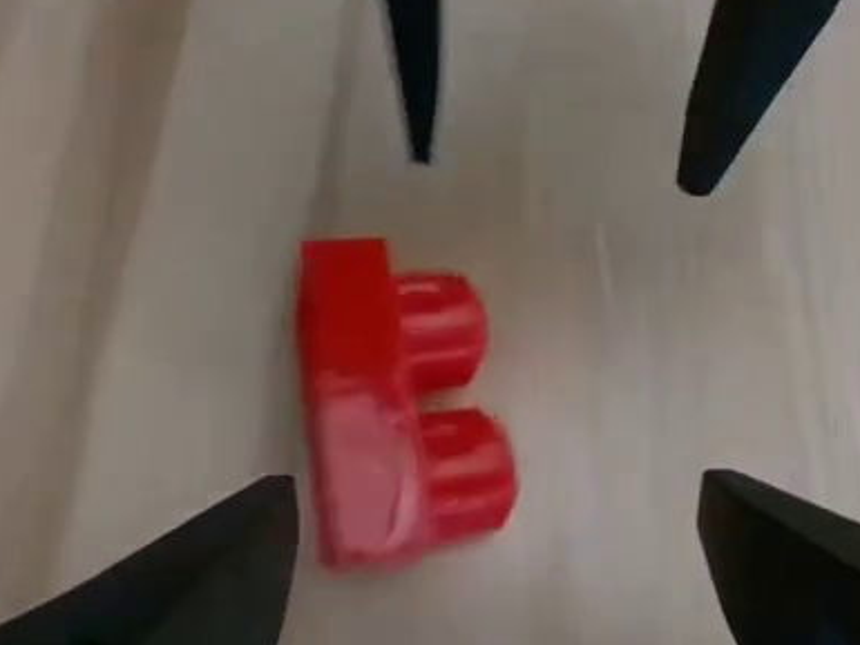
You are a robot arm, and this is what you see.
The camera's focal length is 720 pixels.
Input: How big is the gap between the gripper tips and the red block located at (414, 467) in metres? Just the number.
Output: 0.027
